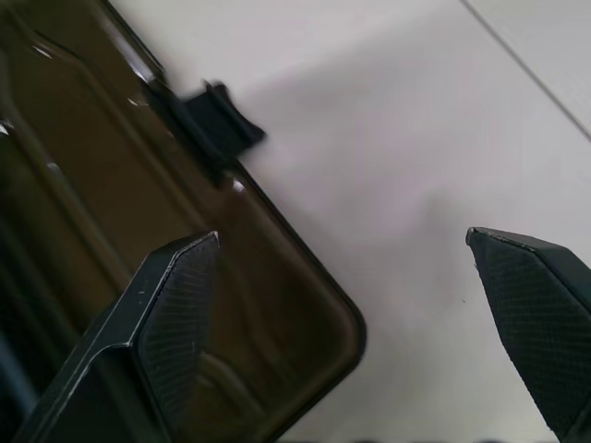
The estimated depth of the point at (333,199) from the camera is 6 in.
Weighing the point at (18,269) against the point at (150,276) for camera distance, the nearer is the point at (150,276).
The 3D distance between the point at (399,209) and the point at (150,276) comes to 4 in.
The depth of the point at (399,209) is 6 in.
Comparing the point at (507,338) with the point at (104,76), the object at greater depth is the point at (104,76).
